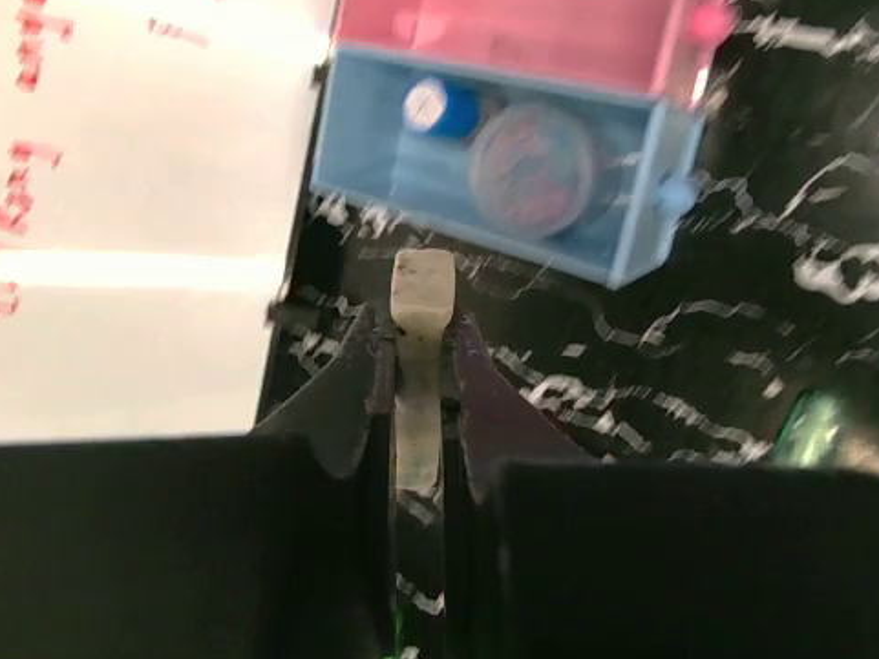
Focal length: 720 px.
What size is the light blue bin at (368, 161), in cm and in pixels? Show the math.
Real size: about 18.3 cm
Edges: (319, 141), (694, 203)
Size in pixels = sqrt((694 - 319)^2 + (203 - 141)^2) = 380 px
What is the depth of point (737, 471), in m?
0.034
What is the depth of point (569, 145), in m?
0.319
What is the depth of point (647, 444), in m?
0.352
